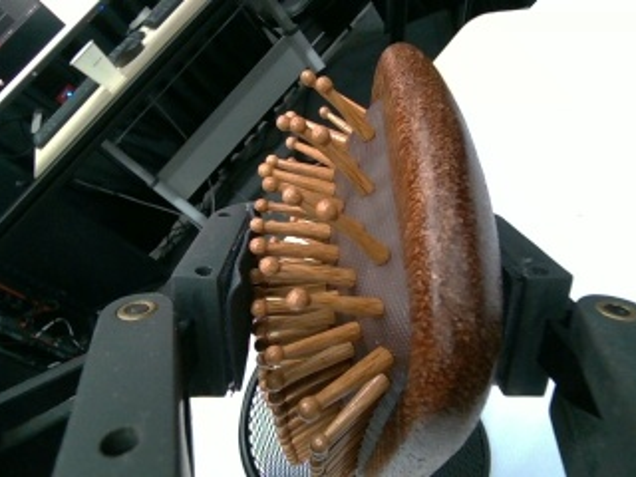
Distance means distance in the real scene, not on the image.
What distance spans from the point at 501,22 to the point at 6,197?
136.0 cm

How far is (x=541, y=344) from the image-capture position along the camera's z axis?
84mm

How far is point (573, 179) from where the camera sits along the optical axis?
28.2 centimetres

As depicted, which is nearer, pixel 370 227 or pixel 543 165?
pixel 370 227

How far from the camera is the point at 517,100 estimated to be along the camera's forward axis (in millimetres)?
352

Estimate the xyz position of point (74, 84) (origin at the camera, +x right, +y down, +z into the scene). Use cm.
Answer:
(-75.3, -47.8, 133.3)

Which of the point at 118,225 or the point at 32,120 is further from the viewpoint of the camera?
the point at 118,225

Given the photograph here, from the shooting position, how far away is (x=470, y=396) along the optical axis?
0.209ft

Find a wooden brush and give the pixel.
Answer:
[402,277]

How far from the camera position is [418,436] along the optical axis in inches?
2.69

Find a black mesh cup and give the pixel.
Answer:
(255, 438)

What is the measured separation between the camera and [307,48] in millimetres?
1572

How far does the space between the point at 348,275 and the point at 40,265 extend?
1728 millimetres

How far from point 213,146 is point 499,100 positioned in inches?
53.15

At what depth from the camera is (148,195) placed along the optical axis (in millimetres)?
1716

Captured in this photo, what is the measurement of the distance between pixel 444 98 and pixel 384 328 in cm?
4.2

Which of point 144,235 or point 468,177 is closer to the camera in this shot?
point 468,177

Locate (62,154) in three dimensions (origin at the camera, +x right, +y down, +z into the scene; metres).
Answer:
(-0.522, -0.173, 0.881)

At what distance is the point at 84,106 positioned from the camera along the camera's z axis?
3.776 ft
